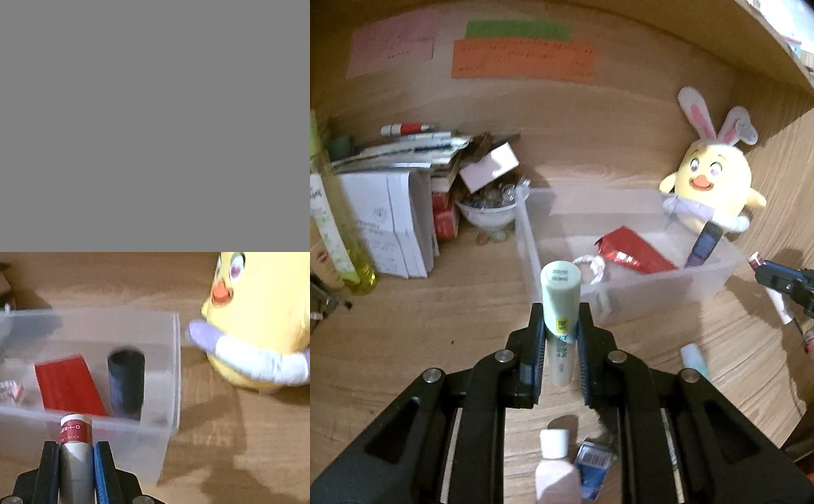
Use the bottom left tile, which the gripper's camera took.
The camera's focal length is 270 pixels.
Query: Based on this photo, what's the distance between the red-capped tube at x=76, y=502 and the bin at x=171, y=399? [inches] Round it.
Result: 4 inches.
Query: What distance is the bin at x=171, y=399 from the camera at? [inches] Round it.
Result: 7 inches.
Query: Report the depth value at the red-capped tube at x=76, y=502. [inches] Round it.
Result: 4 inches.
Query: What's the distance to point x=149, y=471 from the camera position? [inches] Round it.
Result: 8 inches.
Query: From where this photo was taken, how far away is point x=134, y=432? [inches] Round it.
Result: 7 inches.
